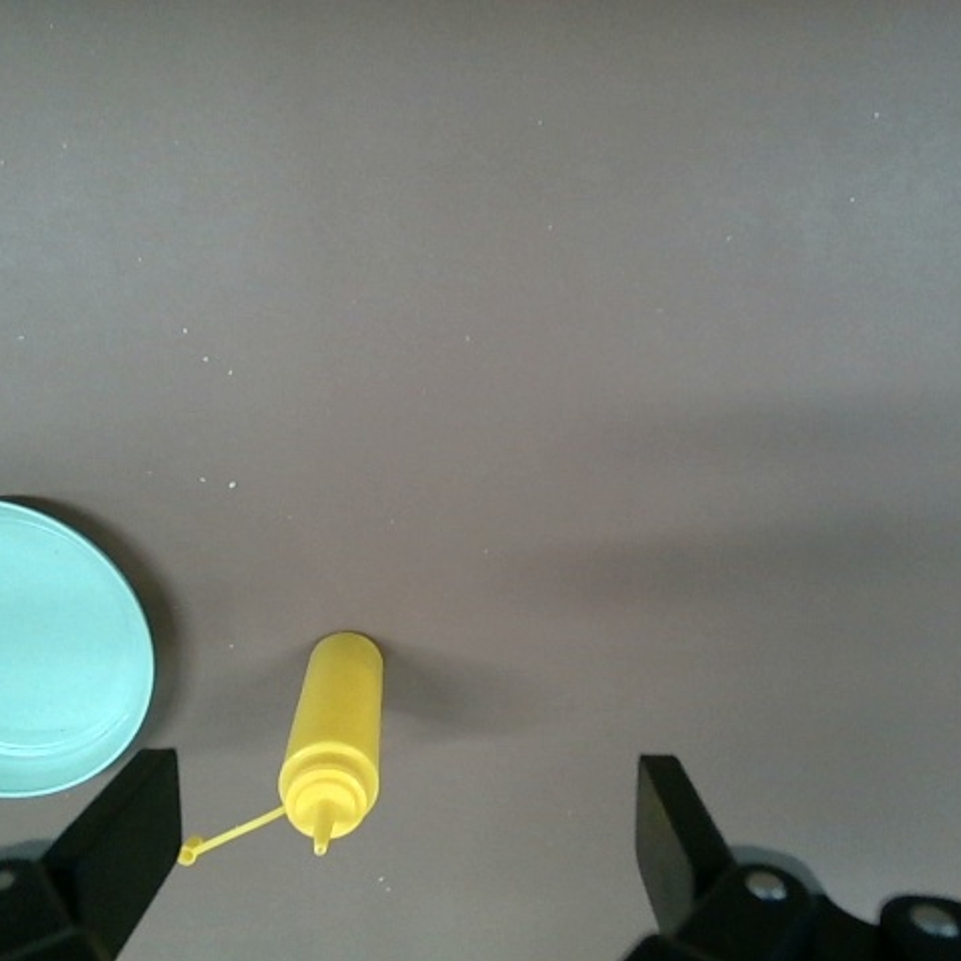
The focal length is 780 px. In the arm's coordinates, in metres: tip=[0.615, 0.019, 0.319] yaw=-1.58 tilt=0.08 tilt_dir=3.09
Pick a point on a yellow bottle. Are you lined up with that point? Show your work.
Yellow bottle: at (331, 756)
Spot straight below the gripper: (447, 481)
Offset right in the picture ≈ -0.053 m
Offset up in the picture ≈ -0.103 m
Picture right, in the arm's axes = (cos(yaw), sin(yaw)) = (cos(-1.58), sin(-1.58)) = (-0.009, -1.000)
Picture up, in the arm's axes = (-sin(yaw), cos(yaw)) = (1.000, -0.009)
Move = offset right * picture right + offset up * picture up = -0.053 * (-0.009, -1.000) + (-0.103) * (1.000, -0.009) = (-0.103, 0.054) m
New position = tip + move = (0.615, 0.019) + (-0.103, 0.054) = (0.512, 0.073) m
Distance to move = sqrt((-0.103)^2 + 0.054^2) = 0.116 m
Lined up (within 0.02 m)? 0.116 >= 0.02, so no
